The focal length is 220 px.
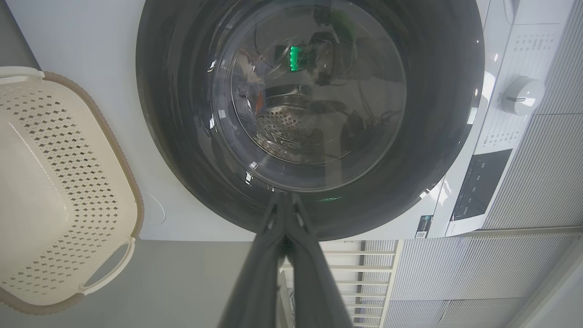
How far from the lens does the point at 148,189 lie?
1.437 feet

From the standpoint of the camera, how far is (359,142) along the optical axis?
39.1 cm

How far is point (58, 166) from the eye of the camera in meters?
0.36

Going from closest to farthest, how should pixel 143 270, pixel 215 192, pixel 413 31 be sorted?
pixel 413 31 → pixel 215 192 → pixel 143 270

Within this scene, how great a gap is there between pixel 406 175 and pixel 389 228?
0.14 meters

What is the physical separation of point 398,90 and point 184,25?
1.030 ft

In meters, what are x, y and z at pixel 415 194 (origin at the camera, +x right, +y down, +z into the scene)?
(0.203, 0.028, 0.360)

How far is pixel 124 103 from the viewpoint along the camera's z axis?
0.36 metres

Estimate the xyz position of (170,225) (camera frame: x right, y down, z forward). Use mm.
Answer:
(-265, 105, 482)

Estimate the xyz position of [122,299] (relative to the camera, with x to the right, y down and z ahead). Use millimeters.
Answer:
(-418, 302, 530)

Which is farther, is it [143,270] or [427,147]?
[143,270]

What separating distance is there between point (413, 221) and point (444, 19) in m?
0.34

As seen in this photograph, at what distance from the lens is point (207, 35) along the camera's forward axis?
28.6cm

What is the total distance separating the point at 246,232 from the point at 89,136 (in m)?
0.32

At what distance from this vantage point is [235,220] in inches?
15.70

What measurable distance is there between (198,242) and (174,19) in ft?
1.39

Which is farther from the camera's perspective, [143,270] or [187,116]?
[143,270]

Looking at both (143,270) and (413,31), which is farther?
(143,270)

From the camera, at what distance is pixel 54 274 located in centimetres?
33.6

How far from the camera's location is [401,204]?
376 millimetres

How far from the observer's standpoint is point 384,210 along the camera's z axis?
0.39m

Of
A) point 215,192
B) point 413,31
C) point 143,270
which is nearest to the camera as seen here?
point 413,31

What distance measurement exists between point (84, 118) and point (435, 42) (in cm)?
51.9
